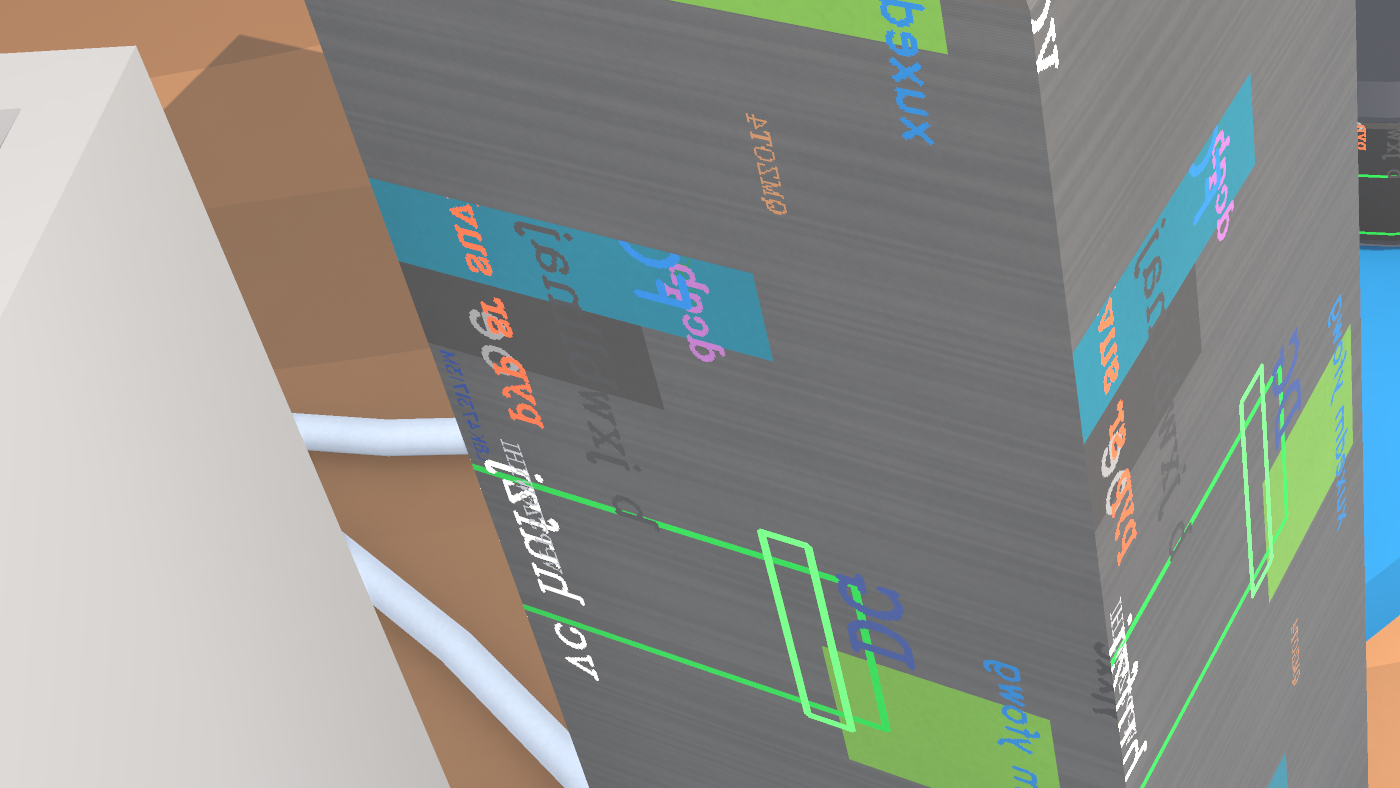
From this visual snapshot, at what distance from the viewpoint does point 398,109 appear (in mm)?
245

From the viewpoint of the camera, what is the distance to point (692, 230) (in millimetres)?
234

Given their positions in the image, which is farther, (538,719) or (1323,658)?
(538,719)

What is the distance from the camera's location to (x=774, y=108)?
0.217 meters

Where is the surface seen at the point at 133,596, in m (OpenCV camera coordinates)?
(-0.056, 0.020, 0.256)

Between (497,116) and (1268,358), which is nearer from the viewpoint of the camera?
(497,116)

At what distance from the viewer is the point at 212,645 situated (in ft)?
0.898

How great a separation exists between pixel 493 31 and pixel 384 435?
0.763 ft

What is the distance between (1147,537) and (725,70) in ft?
0.216

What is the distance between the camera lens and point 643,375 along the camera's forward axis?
25.4cm

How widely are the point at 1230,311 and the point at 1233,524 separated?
0.029 metres

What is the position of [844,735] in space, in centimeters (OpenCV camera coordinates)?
(1.6, 3.8, 28.3)

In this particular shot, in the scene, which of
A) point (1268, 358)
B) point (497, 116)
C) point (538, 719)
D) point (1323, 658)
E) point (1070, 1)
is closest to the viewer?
point (1070, 1)

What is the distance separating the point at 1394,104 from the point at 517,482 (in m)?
0.188

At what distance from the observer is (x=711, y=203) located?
0.230 m

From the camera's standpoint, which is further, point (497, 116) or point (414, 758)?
point (414, 758)

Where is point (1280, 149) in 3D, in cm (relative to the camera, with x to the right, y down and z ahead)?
(5.7, -2.4, 25.4)

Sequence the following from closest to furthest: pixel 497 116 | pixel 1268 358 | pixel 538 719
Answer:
pixel 497 116 → pixel 1268 358 → pixel 538 719

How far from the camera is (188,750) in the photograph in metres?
0.268

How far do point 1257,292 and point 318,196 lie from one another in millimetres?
293

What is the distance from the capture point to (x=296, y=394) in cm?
47.6

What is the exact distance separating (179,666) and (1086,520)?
0.315 ft

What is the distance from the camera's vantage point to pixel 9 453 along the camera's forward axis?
0.233 m
